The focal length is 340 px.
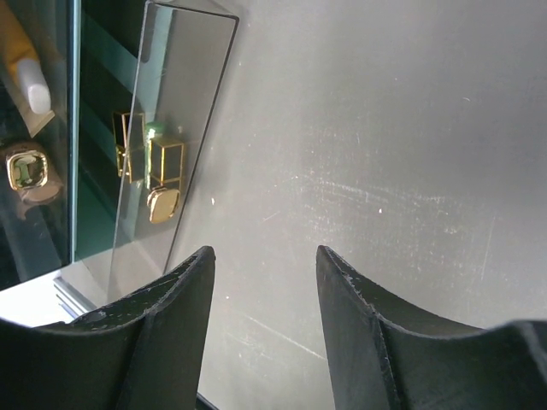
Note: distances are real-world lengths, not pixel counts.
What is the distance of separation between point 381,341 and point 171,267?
389 mm

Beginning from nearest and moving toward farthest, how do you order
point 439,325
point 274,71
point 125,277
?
1. point 439,325
2. point 274,71
3. point 125,277

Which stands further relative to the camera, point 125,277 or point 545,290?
point 125,277

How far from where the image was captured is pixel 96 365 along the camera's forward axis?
0.165 ft

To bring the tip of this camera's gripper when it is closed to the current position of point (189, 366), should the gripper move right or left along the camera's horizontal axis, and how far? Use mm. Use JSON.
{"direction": "left", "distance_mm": 22}

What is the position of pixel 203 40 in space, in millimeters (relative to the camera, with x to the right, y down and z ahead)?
(-57, -138, 274)

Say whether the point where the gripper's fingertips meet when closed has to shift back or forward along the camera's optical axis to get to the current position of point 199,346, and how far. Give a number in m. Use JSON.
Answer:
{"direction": "back", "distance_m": 0.032}

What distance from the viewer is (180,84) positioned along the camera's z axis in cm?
30.8

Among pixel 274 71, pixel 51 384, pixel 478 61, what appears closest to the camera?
pixel 51 384

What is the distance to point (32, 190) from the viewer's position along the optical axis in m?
0.31

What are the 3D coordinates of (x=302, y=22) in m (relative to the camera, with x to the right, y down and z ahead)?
(0.019, -0.119, 0.214)

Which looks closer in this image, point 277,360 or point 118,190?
point 277,360

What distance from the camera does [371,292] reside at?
94 millimetres

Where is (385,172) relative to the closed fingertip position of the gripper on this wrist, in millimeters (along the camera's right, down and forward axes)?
(73, -42, 58)

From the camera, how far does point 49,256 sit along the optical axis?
0.38 meters

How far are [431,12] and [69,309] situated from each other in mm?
945

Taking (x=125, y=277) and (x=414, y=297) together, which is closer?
(x=414, y=297)

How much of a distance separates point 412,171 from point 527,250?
0.07 m

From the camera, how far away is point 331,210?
241 millimetres

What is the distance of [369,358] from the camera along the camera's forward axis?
72mm

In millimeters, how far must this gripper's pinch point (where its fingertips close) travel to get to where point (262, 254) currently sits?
155

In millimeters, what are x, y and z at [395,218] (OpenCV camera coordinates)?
(77, 7, 212)

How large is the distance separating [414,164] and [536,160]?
0.185ft

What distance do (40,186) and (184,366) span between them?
0.27 meters

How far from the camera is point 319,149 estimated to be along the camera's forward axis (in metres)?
0.23

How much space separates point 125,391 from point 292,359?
28.2 centimetres

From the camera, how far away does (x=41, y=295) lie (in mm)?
847
